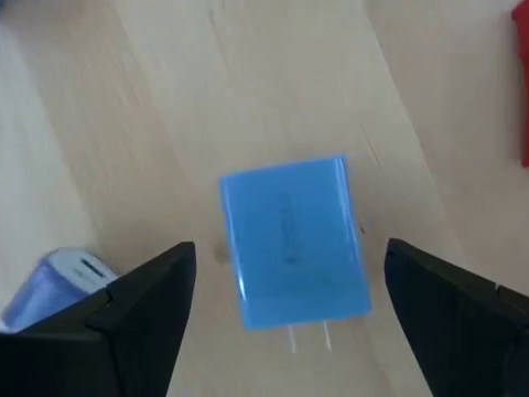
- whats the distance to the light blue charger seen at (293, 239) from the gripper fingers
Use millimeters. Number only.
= 7
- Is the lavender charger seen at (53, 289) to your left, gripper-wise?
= Yes.
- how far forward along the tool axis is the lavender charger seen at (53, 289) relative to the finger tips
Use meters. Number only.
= 0.009
